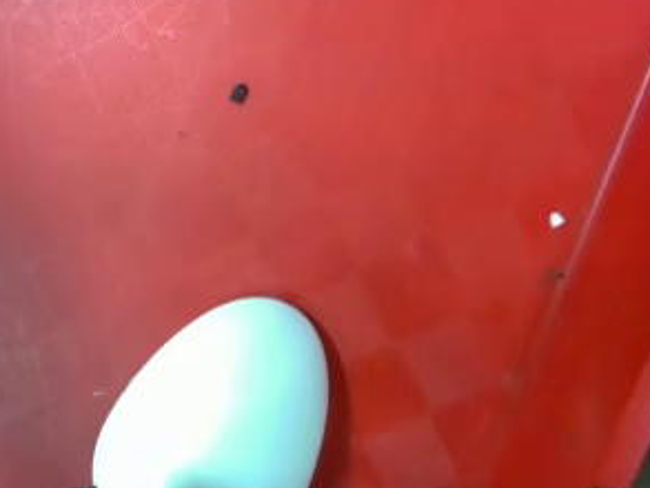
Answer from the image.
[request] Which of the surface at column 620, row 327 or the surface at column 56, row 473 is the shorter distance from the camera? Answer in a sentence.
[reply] Of the surface at column 620, row 327 and the surface at column 56, row 473, the one in front from the camera's view is the surface at column 620, row 327.
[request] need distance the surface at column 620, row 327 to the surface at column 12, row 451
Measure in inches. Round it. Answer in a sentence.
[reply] The actual distance between the surface at column 620, row 327 and the surface at column 12, row 451 is close to 4 inches.
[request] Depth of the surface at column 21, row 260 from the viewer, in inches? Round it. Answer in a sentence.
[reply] The distance between the lens and the surface at column 21, row 260 is 5 inches.
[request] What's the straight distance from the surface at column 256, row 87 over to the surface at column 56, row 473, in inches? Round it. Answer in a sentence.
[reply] The distance from the surface at column 256, row 87 to the surface at column 56, row 473 is 3 inches.
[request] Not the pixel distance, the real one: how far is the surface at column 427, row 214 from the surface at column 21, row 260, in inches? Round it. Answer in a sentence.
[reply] The estimated distance from the surface at column 21, row 260 to the surface at column 427, row 214 is 3 inches.
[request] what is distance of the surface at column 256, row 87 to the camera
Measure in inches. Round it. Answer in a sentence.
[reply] The surface at column 256, row 87 is at a depth of 4 inches.
